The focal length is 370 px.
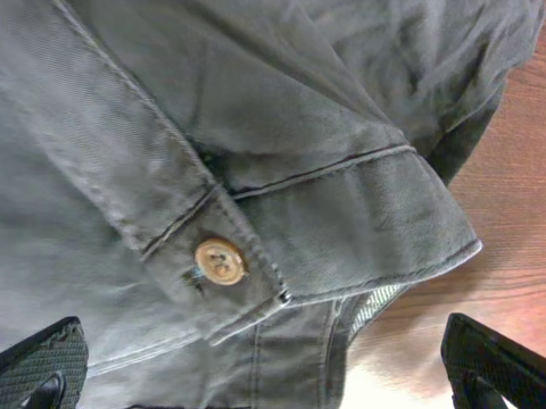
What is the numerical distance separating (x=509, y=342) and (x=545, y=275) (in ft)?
1.03

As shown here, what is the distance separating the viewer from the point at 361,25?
0.15m

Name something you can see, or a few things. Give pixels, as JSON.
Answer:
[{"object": "small tan button", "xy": [222, 261]}, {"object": "waistband", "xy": [357, 210]}]

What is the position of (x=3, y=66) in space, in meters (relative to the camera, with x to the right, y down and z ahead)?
(-0.079, -0.041, 0.107)

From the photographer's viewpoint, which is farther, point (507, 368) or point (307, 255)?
point (307, 255)

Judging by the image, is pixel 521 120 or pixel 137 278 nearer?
pixel 137 278

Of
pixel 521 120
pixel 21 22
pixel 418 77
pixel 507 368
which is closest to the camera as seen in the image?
pixel 507 368

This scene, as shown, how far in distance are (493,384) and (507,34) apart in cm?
14.4

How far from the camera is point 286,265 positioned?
0.12 metres

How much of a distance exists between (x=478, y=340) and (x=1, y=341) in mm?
146

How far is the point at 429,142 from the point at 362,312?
9.4 cm

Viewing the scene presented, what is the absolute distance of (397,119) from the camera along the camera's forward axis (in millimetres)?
175

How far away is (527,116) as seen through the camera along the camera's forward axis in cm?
24.6

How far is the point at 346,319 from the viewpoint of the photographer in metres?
0.20

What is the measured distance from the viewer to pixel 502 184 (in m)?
0.26

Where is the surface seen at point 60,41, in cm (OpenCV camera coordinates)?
(-6.1, -4.7, 10.4)

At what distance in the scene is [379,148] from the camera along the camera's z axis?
0.12m

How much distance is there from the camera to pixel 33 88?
0.11 meters
